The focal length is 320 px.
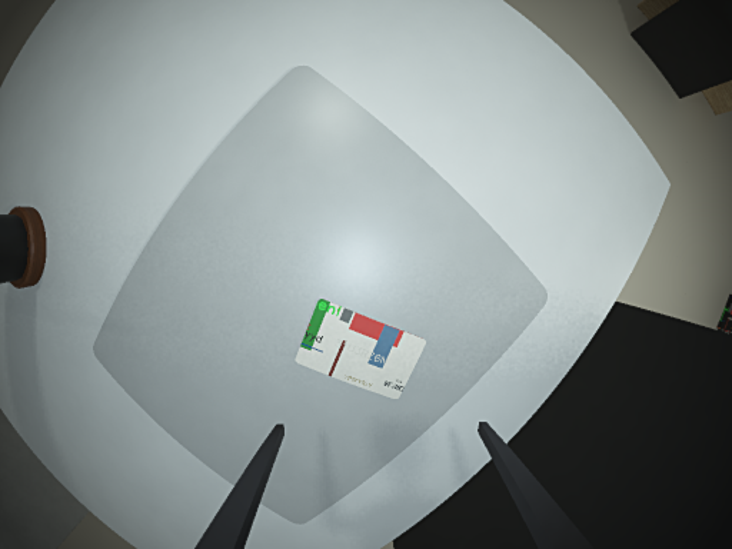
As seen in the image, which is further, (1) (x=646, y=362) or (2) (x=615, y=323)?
(2) (x=615, y=323)

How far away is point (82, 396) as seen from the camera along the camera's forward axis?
235 millimetres

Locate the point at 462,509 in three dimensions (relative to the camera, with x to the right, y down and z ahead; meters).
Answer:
(0.224, 0.546, 0.580)

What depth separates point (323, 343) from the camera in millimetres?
231

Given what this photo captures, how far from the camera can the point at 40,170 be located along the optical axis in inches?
8.12

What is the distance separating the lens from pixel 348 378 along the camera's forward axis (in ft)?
0.770

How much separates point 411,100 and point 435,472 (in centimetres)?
31.6

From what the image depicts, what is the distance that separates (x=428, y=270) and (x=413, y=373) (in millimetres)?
80

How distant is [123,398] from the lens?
235 mm

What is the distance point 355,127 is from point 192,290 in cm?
17.5

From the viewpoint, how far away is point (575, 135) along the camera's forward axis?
0.221 metres

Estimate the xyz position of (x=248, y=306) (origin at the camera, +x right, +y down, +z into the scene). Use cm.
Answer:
(-8.8, 2.4, 22.7)

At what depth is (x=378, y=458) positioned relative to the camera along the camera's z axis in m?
0.245

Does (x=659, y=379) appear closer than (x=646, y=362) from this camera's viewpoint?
Yes

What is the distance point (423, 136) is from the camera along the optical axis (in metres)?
0.219

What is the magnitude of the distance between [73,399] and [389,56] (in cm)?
47.0

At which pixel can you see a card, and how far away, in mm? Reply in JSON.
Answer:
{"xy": [359, 349], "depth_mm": 232}

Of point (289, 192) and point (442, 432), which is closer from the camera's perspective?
point (289, 192)
